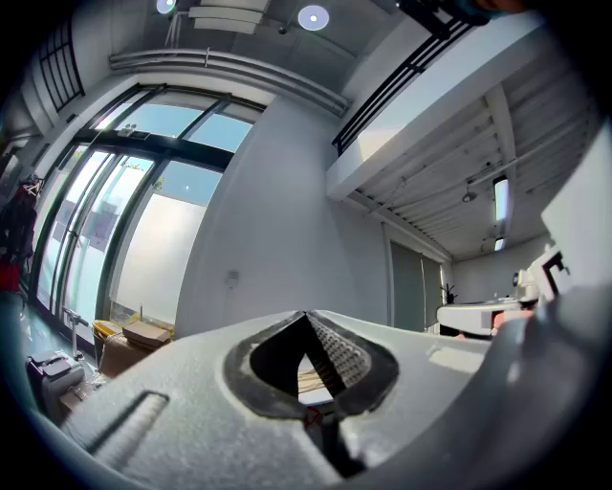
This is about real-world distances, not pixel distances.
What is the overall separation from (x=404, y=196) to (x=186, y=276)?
8.730 ft

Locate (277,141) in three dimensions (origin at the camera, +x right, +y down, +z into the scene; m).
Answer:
(-0.351, -1.304, 1.637)

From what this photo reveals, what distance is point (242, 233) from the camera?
1156 millimetres

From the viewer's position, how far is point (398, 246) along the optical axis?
251.7cm

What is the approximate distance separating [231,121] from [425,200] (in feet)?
10.899

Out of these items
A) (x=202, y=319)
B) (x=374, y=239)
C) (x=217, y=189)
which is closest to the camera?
(x=202, y=319)

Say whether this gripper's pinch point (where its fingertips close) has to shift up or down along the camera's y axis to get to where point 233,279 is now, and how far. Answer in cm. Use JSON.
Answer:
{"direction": "down", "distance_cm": 24.3}

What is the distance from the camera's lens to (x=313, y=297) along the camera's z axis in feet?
4.177

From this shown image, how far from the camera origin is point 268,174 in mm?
1431

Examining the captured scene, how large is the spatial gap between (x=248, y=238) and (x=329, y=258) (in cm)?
81.9

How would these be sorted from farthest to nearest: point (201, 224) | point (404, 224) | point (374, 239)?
1. point (404, 224)
2. point (374, 239)
3. point (201, 224)

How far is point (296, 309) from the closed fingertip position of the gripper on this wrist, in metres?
1.195

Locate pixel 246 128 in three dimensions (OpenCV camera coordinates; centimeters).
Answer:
(-94.6, -182.4, 188.6)

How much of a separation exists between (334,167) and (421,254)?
9.983 ft

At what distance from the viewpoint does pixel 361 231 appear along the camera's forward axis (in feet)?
6.032

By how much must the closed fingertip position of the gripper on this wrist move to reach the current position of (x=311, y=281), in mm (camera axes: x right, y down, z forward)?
(51, 321, 1200)

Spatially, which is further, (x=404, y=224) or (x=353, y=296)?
(x=404, y=224)

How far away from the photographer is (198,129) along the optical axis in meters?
1.496

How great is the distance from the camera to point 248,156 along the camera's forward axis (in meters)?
1.385

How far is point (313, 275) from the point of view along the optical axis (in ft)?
4.395

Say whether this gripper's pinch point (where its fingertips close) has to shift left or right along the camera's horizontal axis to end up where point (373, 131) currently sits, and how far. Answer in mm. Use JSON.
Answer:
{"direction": "right", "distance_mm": 647}

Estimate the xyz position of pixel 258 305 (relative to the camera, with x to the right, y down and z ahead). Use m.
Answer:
(-0.364, 0.507, 1.054)

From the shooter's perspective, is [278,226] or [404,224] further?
[404,224]

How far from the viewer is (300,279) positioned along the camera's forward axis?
1.273 m

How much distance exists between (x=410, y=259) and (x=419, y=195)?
1.518 m

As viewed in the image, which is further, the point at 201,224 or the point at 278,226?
the point at 278,226

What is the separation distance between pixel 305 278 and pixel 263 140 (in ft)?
5.576
